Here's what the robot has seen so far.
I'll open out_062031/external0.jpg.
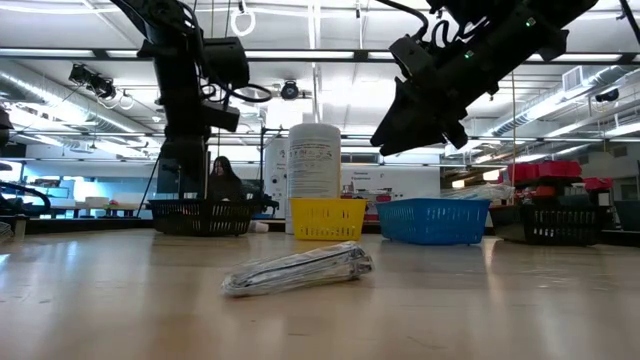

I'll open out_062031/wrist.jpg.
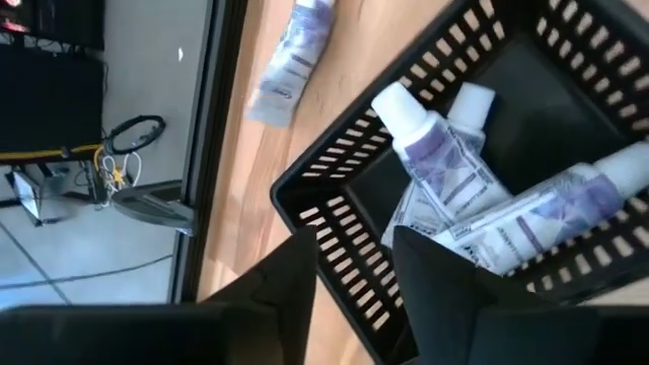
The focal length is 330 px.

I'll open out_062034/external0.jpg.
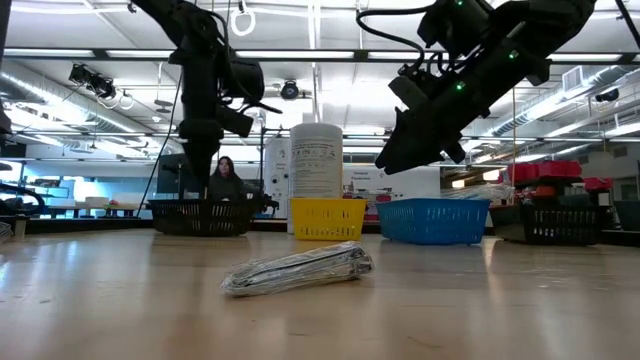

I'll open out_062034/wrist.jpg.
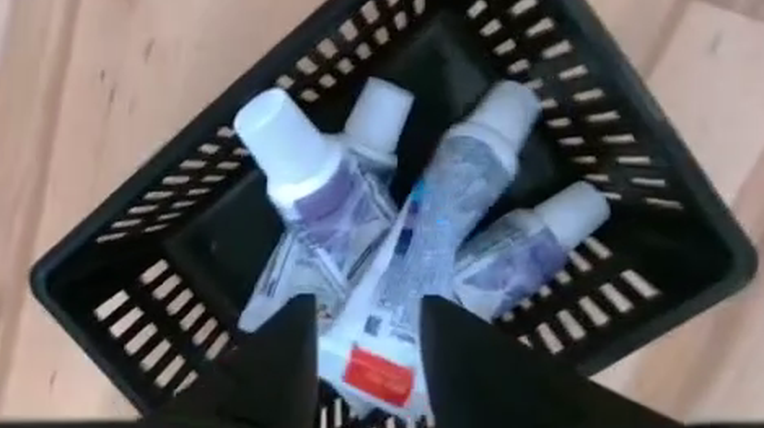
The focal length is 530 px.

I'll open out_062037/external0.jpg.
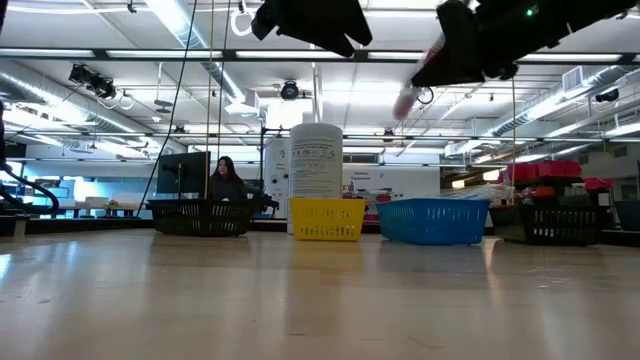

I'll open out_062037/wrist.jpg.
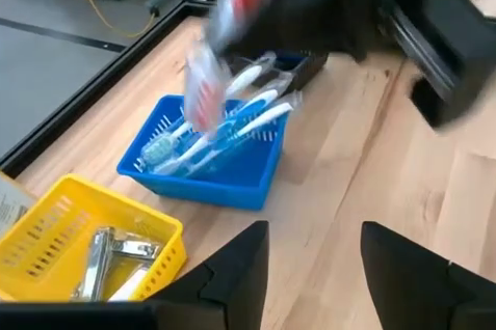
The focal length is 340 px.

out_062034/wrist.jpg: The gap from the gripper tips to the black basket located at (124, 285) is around 9.1 cm.
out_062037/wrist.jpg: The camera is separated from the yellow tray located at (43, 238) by 32.4 cm.
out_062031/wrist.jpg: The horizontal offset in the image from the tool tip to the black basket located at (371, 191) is 1.7 cm right.
